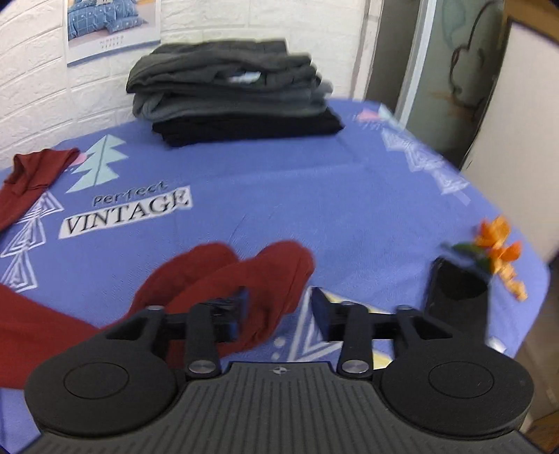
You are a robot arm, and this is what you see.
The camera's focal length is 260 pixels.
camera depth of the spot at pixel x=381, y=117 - 510mm
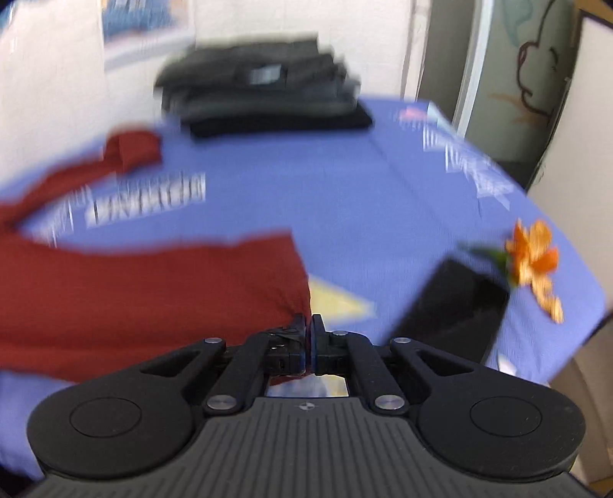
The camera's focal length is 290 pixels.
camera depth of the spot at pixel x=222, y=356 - 84mm
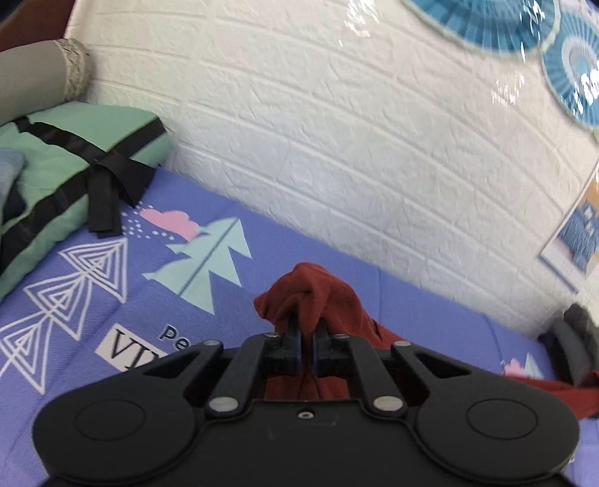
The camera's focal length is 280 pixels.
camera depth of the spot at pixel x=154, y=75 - 361mm
